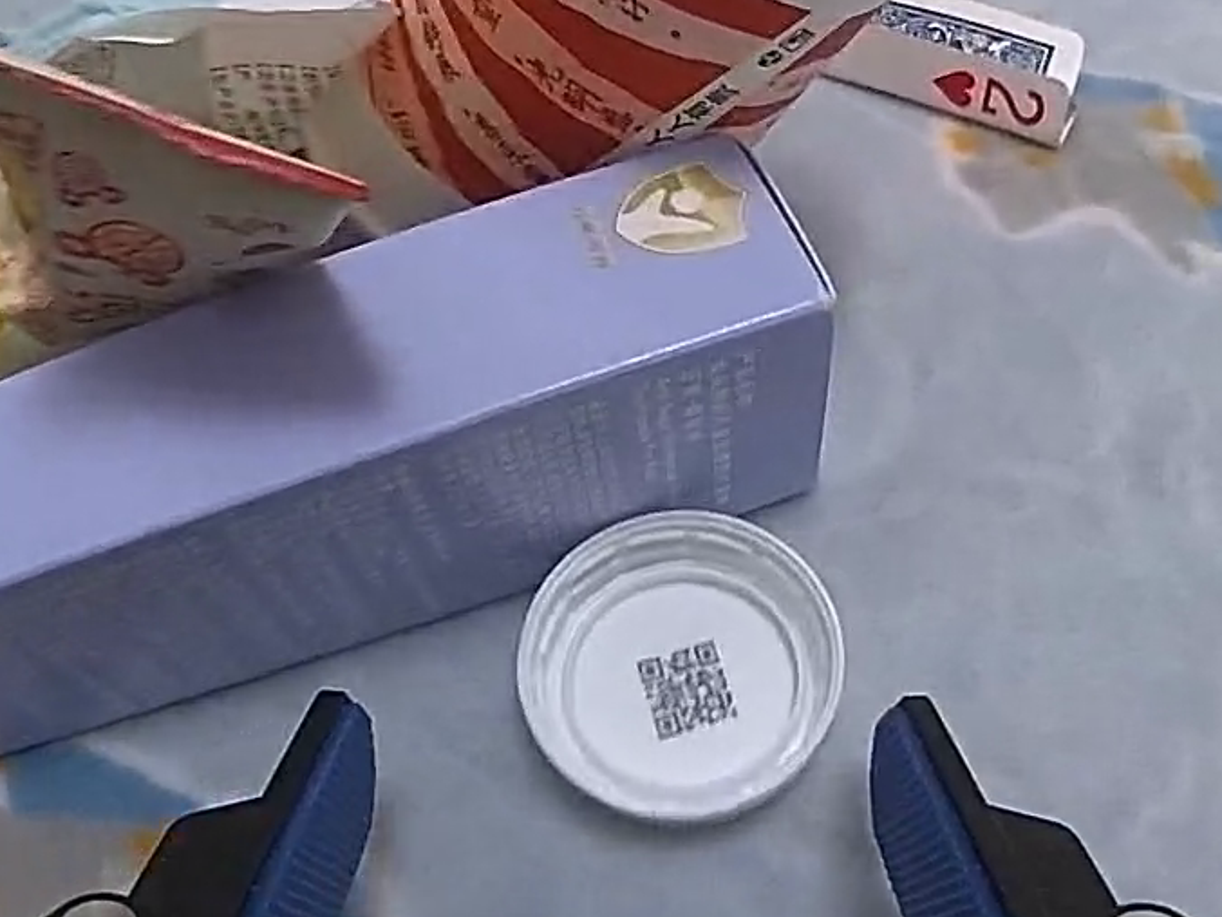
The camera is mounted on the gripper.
Which side, right or left, should the arm veer to deliberately nudge the lilac box at (355, 445)?
Options: right | left

left

Is it false that the lilac box at (355, 445) sits left of the photo's centre?
Options: yes | no

no

